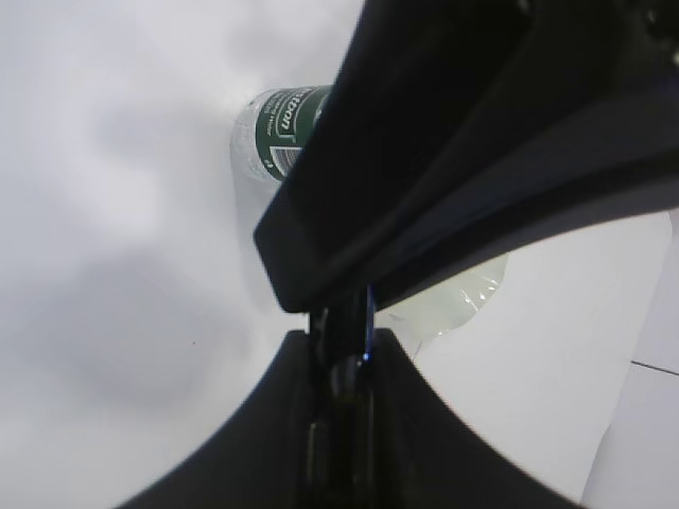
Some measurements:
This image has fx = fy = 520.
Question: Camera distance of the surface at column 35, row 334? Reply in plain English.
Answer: The depth at the surface at column 35, row 334 is 27.2 cm.

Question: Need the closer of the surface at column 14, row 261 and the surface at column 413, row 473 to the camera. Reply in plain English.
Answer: Out of the surface at column 14, row 261 and the surface at column 413, row 473, closest to the camera is the surface at column 413, row 473.

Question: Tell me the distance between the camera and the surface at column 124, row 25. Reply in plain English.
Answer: From where the picture was taken, the surface at column 124, row 25 is about 28.5 cm away.

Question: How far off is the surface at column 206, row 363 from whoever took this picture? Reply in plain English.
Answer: The surface at column 206, row 363 lies at roughly 34.5 cm from the camera.

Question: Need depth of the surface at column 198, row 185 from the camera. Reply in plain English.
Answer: The distance between the camera and the surface at column 198, row 185 comes out to 32.6 cm.

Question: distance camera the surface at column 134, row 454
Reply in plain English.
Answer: Along the camera's viewing axis, the surface at column 134, row 454 is 31.7 cm out.

